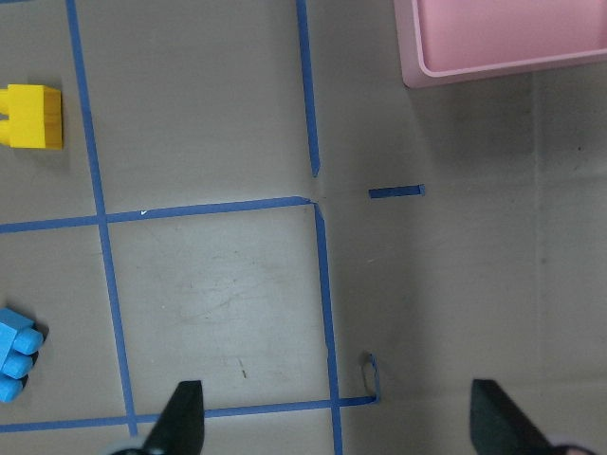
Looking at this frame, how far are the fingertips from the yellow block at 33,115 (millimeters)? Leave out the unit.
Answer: 439
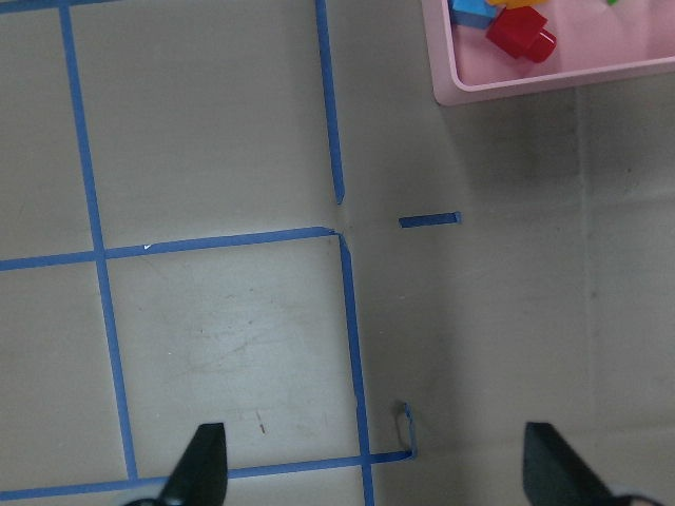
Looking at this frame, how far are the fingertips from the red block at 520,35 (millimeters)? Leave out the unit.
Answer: 407
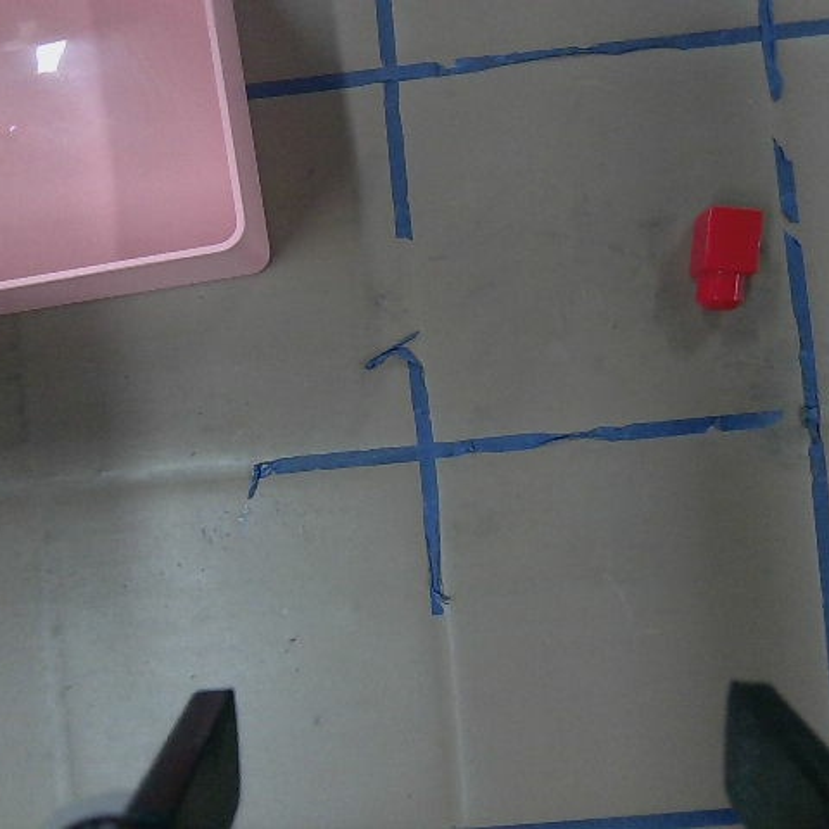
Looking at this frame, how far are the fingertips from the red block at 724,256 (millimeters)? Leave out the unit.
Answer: 376
